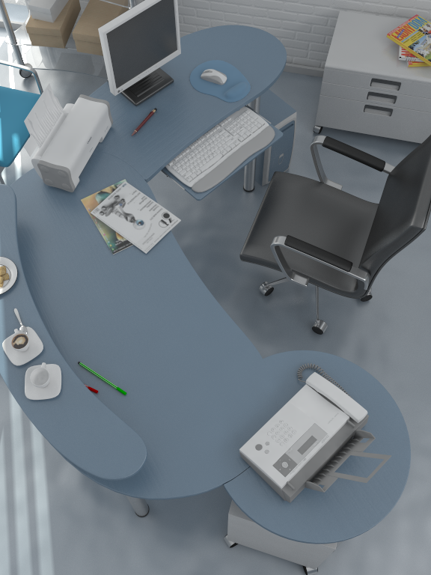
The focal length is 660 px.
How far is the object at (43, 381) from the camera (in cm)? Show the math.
Endpoints: (43, 362), (43, 399)
Actual span ≈ 11.9 cm
Span in the image = 399 − 362 = 37 px
Distance from the camera = focal length × actual span / span in the image = 660 × 11.9 / 37 = 212.3 cm
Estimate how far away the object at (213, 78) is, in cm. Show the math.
Endpoints: (202, 72), (226, 80)
Actual span ≈ 11.4 cm
Span in the image = √((226 − 202)² + (80 − 72)²) = 25 px
Distance from the camera = focal length × actual span / span in the image = 660 × 11.4 / 25 = 301.0 cm
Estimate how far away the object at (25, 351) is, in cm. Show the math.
Endpoints: (7, 357), (38, 335)
Actual span ≈ 12.4 cm
Span in the image = √((38 − 7)² + (357 − 335)²) = 38 px
Distance from the camera = focal length × actual span / span in the image = 660 × 12.4 / 38 = 215.4 cm
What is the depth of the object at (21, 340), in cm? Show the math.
Endpoints: (19, 330), (19, 351)
Actual span ≈ 6.9 cm
Span in the image = 351 − 330 = 21 px
Distance from the camera = focal length × actual span / span in the image = 660 × 6.9 / 21 = 216.9 cm
